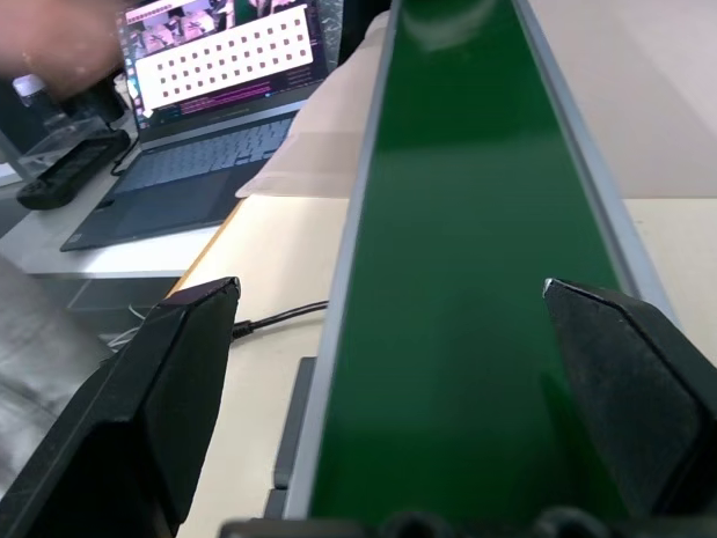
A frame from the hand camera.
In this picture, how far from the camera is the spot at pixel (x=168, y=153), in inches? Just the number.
24.1
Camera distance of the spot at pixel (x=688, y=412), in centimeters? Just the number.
6.2
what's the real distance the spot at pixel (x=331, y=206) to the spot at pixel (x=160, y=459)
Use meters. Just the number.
0.248
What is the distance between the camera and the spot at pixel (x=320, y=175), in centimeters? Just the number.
33.3
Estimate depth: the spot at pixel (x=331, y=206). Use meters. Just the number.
0.302
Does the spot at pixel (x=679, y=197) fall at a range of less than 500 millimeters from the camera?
Yes.
